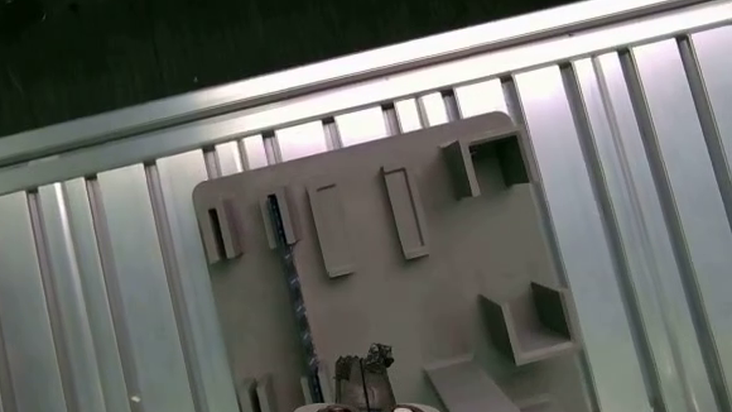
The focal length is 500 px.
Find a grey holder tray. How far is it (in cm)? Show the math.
Location: (413, 230)
Opposite edges: (230, 351), (556, 274)
Span in pixels = sqrt((556 - 230)^2 + (351 - 274)^2) = 335 px
Real span: about 20.7 cm
Distance from the camera = focal length * real span / span in pixels = 500 * 20.7 / 335 = 30.9 cm
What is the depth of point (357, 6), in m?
1.157
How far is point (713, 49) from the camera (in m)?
0.325
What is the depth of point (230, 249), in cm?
29.0
